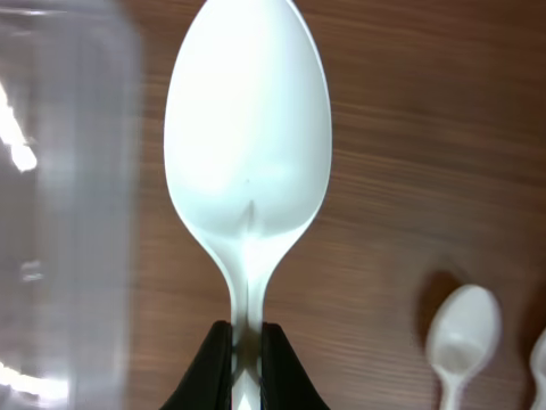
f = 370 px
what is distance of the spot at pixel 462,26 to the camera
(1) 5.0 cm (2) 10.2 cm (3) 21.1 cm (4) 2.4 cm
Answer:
(3) 21.1 cm
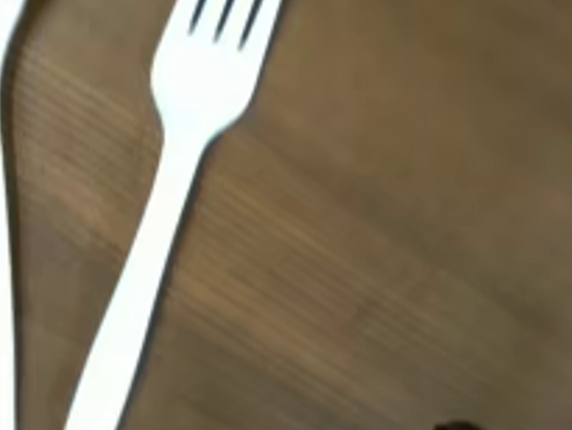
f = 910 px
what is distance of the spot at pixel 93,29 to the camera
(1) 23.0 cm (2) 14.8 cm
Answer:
(1) 23.0 cm
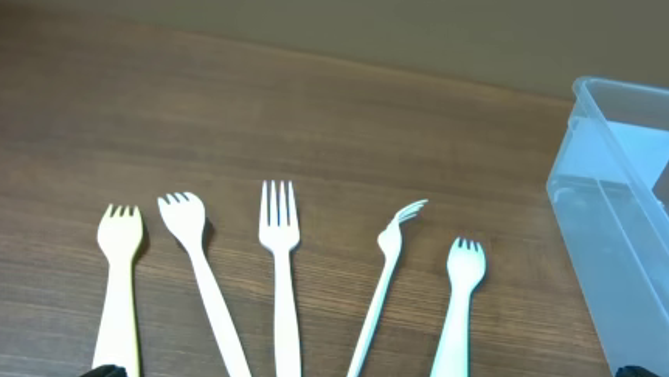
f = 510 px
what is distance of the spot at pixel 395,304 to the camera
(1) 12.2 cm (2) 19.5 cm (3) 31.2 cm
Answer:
(3) 31.2 cm
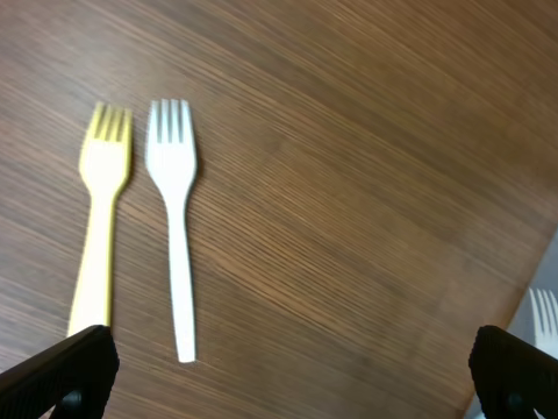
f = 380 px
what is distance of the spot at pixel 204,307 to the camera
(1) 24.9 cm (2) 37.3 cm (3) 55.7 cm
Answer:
(1) 24.9 cm
